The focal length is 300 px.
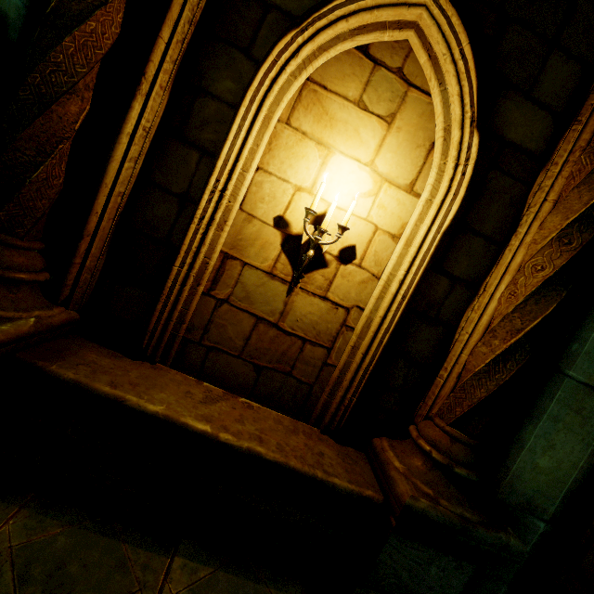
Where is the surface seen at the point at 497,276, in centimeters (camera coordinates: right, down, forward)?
(190, -20, 281)

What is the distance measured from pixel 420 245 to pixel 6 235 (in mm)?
3385

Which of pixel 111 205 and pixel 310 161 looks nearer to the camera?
pixel 111 205

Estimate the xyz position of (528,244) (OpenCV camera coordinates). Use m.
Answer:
(2.10, -0.48, 2.70)

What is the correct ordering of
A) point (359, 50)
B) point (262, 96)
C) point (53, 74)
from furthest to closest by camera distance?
point (359, 50) → point (262, 96) → point (53, 74)

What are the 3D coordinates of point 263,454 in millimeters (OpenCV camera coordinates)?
(-264, 1228, 2318)

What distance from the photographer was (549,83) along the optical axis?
8.73ft

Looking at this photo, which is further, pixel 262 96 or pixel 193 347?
pixel 193 347

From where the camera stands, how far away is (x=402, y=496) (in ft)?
7.45

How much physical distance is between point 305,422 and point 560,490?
2.28 m

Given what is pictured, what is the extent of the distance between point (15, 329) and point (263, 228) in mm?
2030

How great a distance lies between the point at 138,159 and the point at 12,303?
1485 millimetres

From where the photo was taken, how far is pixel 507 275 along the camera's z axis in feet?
9.09

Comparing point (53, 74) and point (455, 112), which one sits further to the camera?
point (455, 112)

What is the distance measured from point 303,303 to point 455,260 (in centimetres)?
151

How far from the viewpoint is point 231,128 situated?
250cm

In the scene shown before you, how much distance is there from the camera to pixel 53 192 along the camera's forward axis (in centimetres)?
235

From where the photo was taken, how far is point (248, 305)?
3.00 metres

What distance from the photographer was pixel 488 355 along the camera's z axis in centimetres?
262

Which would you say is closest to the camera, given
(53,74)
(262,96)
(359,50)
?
(53,74)

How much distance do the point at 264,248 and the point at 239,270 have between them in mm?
326

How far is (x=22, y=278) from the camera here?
226 centimetres

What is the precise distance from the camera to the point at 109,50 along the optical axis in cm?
229
